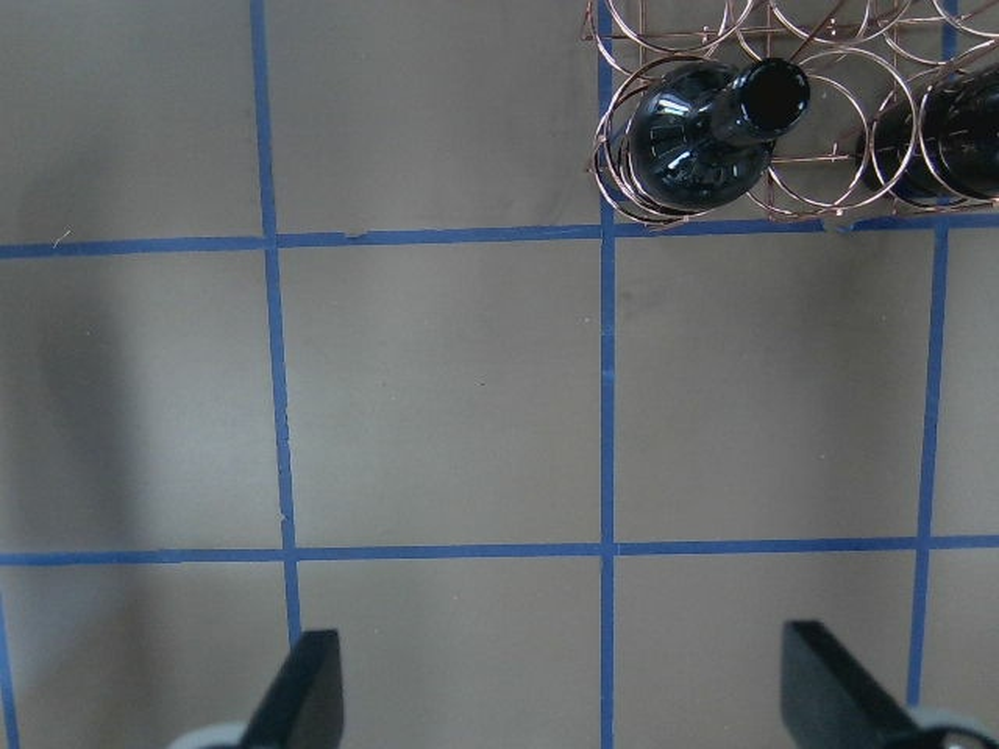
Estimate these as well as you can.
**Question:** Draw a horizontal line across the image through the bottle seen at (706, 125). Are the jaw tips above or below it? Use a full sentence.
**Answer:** In the image, the jaw tips are below the bottle seen at (706, 125).

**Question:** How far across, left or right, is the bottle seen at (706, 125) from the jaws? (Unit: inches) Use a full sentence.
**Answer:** The left/right displacement of the bottle seen at (706, 125) relative to the tool tip is 3.0 in to the right.

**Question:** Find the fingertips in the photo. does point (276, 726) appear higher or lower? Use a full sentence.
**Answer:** Point (276, 726) is lower in the photo.

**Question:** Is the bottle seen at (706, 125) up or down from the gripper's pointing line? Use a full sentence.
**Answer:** For pointing at the bottle seen at (706, 125), the required vertical shift in the gripper's frame is up.

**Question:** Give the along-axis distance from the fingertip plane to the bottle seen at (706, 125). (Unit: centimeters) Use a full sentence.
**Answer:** In the pointing direction, the distance still to close between the jaws and the bottle seen at (706, 125) is 16.9 cm.

